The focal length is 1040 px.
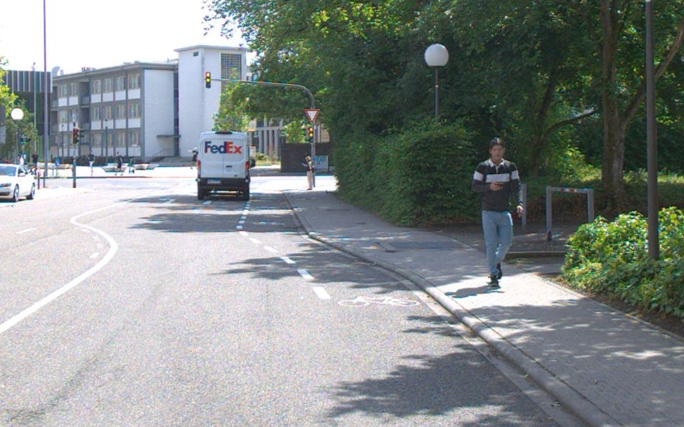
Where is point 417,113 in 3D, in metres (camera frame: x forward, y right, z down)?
(28.42, 2.05, -2.60)

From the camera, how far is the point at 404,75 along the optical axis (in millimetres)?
27703

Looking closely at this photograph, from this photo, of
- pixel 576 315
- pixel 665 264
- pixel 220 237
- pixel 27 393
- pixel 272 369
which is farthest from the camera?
pixel 220 237

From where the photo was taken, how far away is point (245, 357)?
8216 mm

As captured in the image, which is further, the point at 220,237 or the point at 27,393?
the point at 220,237

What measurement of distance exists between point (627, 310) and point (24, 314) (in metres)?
5.92

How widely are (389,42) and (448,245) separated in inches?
609

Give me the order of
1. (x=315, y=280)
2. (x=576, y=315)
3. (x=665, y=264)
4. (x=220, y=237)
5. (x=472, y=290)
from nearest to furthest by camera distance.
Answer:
(x=576, y=315) → (x=665, y=264) → (x=472, y=290) → (x=315, y=280) → (x=220, y=237)

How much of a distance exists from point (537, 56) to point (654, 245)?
32.2 ft

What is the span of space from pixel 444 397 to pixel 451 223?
51.7ft

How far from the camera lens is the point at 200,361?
26.5ft

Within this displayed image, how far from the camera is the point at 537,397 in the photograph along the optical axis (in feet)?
23.0

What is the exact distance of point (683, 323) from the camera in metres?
9.36

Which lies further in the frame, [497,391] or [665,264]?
[665,264]

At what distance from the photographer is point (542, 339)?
8753 millimetres

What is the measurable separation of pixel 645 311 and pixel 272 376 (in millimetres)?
4272

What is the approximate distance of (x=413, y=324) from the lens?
10025 millimetres

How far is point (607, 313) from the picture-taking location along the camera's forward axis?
10108 millimetres

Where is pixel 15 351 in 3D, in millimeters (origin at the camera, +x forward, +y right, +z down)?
(8351, -2649, 1071)

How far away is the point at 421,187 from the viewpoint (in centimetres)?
2268

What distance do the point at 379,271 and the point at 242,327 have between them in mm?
5212

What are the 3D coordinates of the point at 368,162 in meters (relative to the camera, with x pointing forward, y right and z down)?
(31.55, 0.80, -1.48)

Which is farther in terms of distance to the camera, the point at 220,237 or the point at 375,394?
the point at 220,237
